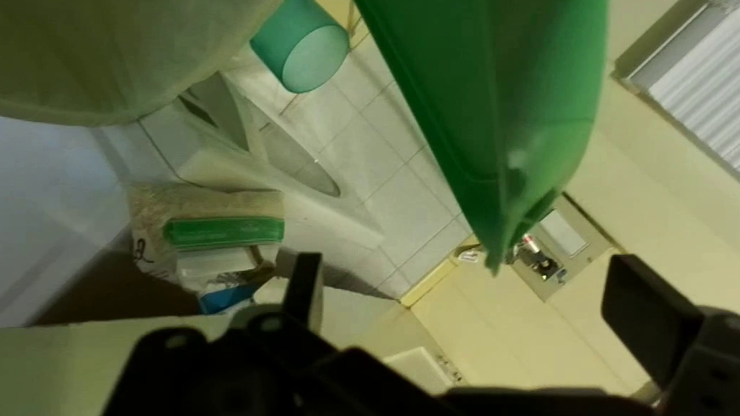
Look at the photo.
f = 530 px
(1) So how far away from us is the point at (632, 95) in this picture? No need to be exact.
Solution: 77 centimetres
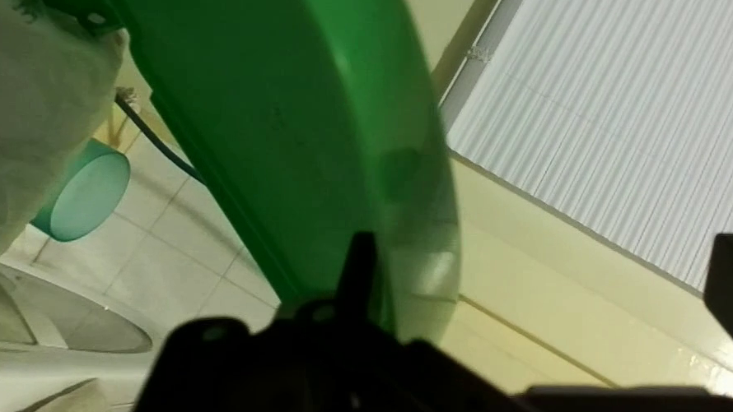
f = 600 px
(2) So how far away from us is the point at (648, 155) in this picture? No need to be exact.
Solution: 86 centimetres
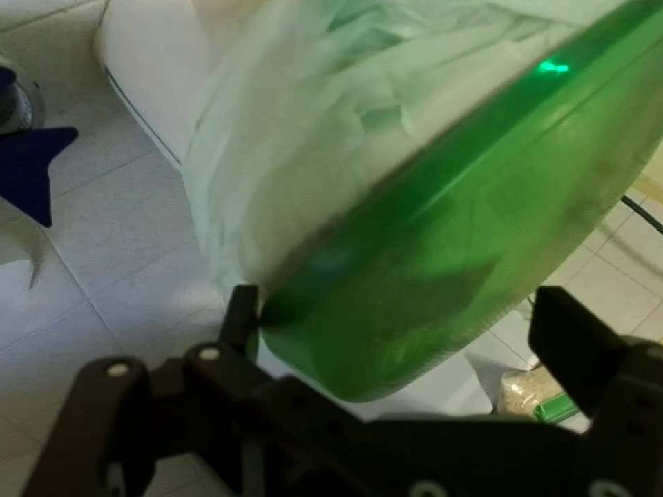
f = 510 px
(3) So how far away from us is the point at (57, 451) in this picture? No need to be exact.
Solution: 8 centimetres
